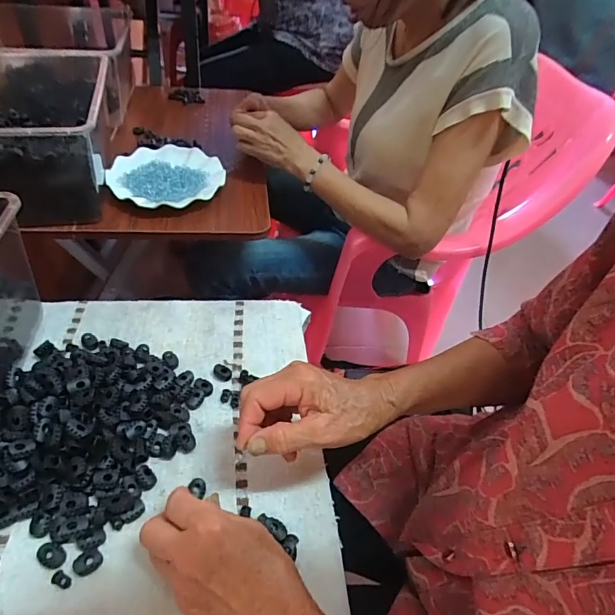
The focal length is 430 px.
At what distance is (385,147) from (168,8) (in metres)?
1.162

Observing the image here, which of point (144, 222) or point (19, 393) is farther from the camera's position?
point (144, 222)

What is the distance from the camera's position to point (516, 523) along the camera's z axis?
292 millimetres

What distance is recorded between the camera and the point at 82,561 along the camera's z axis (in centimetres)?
32.3

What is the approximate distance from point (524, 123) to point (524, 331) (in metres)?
0.329

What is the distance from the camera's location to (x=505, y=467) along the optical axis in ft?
0.991

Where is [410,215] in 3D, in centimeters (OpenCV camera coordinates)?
(15.1, -13.7, 66.8)

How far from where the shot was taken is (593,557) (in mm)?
242

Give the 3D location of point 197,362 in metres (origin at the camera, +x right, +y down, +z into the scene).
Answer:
(-0.128, 0.065, 0.482)

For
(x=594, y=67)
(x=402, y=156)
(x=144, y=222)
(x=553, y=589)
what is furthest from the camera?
(x=594, y=67)

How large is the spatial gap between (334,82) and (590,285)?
2.332ft

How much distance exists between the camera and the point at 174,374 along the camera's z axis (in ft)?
1.514

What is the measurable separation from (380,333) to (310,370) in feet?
2.831

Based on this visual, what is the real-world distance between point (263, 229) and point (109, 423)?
1.206 feet

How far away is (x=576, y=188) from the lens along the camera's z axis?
2.383 ft

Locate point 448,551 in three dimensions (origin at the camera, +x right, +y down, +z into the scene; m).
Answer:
(0.116, 0.203, 0.358)

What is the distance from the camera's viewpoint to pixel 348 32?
3.769 ft

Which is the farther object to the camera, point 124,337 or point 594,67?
point 594,67

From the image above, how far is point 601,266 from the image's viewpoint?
32.7cm

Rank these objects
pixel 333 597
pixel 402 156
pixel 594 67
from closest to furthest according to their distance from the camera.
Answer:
pixel 333 597
pixel 402 156
pixel 594 67

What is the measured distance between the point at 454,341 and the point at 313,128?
0.926 m

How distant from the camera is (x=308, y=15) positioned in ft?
3.663
